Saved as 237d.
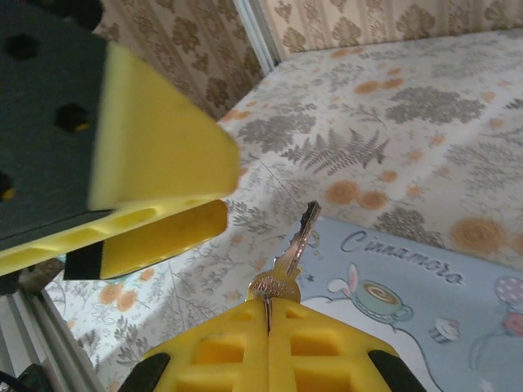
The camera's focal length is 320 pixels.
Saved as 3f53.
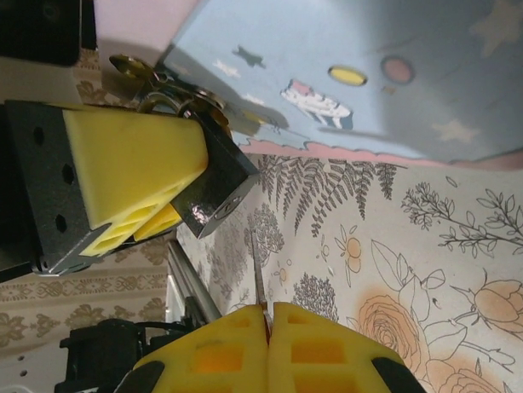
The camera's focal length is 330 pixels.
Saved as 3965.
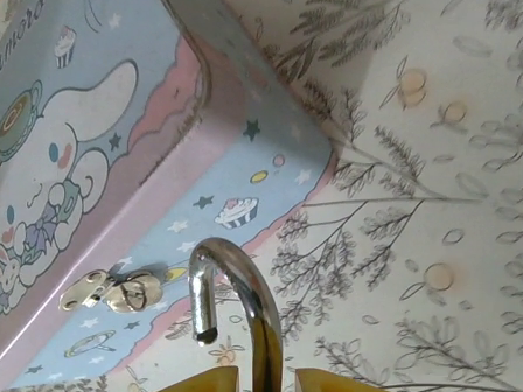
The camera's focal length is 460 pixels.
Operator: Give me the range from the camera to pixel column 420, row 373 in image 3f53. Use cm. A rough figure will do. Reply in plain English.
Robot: Roughly 13 cm.
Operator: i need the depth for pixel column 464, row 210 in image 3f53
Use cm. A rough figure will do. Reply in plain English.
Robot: Close to 12 cm.
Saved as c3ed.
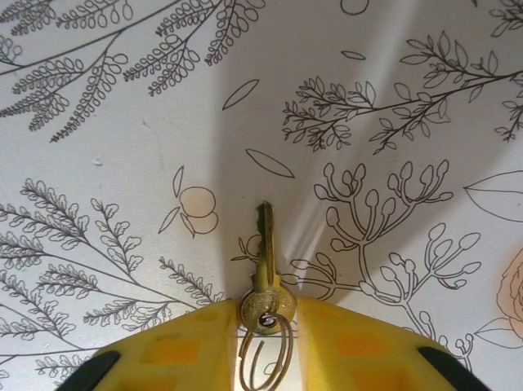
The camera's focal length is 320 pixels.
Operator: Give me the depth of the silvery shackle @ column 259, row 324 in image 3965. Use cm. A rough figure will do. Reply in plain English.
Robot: 8 cm from the camera.
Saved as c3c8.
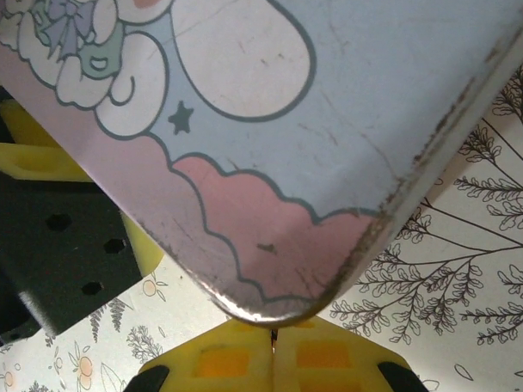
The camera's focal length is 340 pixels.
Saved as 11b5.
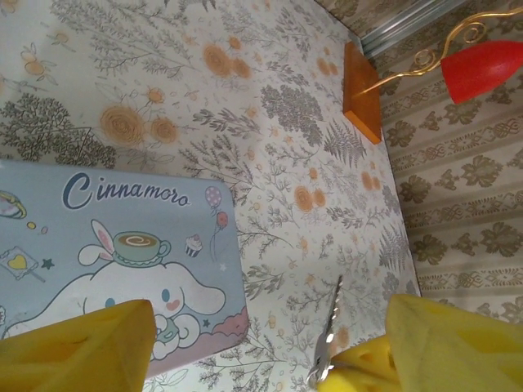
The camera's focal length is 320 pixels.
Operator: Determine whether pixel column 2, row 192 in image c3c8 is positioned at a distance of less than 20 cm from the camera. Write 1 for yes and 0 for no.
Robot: 1
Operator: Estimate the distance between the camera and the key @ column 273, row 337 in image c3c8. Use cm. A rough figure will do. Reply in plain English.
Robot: 7 cm.
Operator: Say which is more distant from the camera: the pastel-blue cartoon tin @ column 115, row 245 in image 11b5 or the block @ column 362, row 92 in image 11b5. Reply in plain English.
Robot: The block, I'd say.
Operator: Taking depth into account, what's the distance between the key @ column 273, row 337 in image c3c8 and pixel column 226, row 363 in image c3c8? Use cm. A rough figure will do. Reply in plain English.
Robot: Estimated: 1 cm.
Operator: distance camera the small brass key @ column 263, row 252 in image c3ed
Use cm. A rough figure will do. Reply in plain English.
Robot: 9 cm, roughly.
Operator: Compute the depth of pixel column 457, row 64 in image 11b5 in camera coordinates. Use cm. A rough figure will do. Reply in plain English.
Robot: Estimated at 51 cm.
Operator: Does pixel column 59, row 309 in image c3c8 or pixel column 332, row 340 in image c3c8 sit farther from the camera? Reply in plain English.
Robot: Pixel column 59, row 309 in image c3c8 is the more distant one.
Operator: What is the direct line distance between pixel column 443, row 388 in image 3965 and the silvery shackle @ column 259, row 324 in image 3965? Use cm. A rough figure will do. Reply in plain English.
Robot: Roughly 9 cm in a straight line.
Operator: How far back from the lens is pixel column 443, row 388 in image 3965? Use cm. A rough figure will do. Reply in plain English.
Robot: It's about 14 cm away.
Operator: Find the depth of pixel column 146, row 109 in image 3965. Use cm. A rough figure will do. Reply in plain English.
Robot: 13 cm or so.
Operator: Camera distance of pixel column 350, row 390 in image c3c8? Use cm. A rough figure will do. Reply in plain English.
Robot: Maybe 6 cm.
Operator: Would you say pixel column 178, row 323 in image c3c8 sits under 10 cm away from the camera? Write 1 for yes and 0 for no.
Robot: 0
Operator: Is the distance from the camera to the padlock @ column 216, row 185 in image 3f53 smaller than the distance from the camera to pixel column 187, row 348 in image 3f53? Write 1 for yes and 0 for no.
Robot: 0
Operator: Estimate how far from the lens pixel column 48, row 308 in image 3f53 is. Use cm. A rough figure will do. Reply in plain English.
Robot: About 62 cm from the camera.
